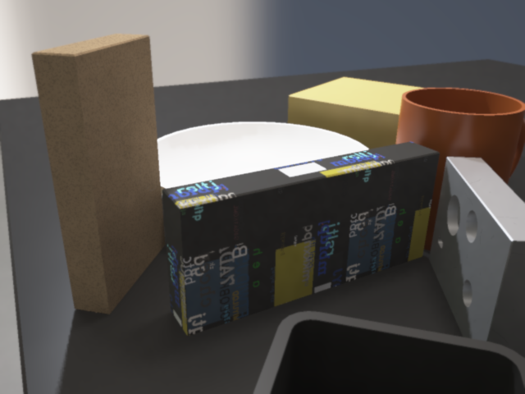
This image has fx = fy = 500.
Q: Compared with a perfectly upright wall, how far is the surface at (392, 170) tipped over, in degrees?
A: 0
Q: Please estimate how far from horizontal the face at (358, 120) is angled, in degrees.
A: 90
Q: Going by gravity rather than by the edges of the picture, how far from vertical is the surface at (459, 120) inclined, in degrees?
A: 0
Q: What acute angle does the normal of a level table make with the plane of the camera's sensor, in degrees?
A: 24
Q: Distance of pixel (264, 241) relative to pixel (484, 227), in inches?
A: 4.2
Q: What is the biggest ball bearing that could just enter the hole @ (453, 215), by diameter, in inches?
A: 0.9
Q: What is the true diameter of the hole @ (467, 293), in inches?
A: 0.5
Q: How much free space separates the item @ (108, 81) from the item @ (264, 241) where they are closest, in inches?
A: 1.2
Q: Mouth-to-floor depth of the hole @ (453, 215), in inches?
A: 0.2
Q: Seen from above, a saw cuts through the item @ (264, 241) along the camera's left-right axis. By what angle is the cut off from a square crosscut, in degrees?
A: 60
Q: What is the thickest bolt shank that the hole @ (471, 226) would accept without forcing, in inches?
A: 0.6
